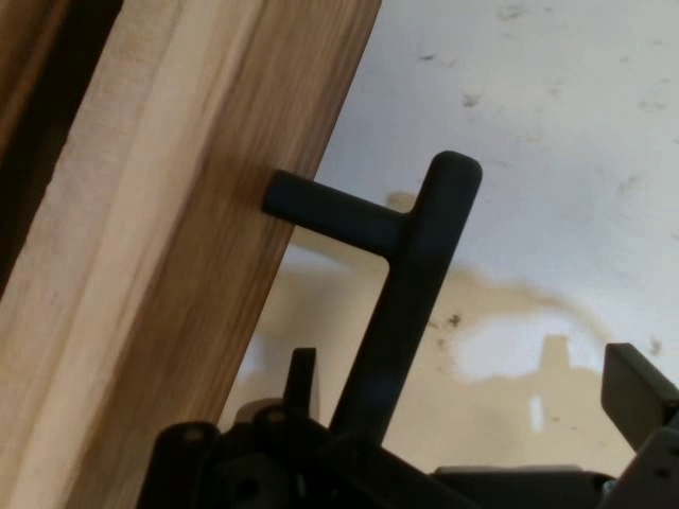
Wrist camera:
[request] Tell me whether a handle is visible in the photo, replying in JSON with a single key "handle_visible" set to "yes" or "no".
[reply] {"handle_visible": "yes"}
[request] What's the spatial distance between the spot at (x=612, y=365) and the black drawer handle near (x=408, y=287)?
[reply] 2.2 inches
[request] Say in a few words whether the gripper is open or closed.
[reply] The gripper is open.
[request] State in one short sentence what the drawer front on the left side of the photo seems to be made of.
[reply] It seems to be made of wood.
